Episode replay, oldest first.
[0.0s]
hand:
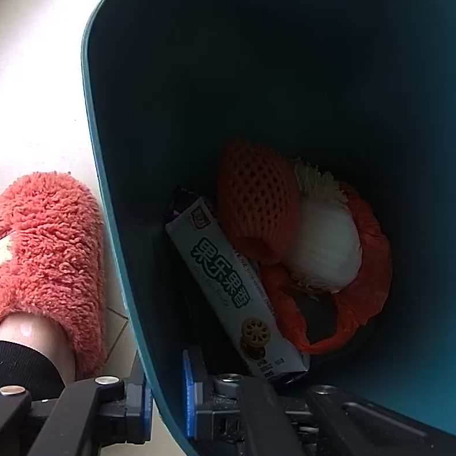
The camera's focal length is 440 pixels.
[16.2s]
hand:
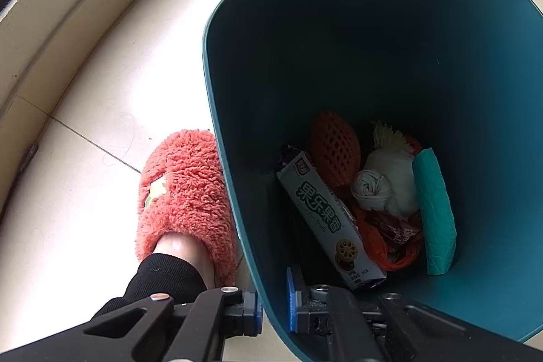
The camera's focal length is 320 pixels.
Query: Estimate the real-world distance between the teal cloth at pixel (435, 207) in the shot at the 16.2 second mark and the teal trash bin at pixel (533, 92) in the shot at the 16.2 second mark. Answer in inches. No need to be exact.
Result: 7
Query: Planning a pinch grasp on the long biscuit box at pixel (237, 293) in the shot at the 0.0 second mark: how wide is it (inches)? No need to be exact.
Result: 2
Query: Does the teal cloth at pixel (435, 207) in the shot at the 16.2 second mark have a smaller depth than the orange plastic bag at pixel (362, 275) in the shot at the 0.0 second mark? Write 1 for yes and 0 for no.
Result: 1
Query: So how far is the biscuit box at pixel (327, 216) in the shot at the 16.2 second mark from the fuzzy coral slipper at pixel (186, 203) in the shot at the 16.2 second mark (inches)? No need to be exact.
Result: 6
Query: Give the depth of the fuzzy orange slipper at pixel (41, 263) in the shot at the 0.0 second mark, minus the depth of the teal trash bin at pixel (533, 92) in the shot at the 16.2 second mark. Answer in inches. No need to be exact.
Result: 8
